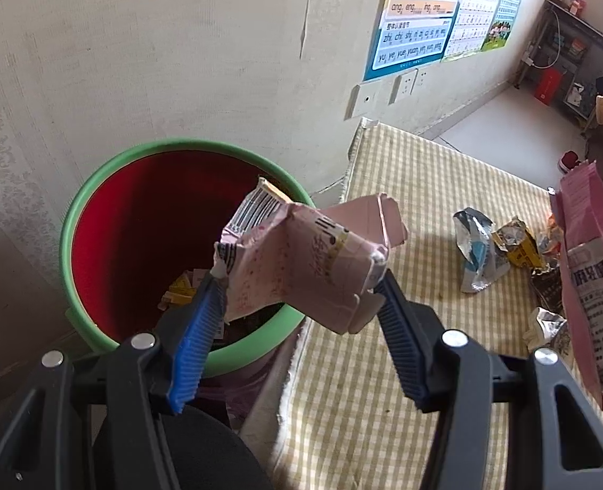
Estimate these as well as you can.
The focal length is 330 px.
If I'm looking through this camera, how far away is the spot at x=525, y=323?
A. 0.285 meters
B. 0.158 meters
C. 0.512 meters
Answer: A.
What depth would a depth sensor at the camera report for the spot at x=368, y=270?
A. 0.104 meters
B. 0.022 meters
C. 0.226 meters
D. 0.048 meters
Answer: A.
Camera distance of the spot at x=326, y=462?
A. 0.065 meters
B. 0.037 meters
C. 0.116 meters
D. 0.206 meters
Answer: D.
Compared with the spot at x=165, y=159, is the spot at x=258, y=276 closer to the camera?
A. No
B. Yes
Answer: B.
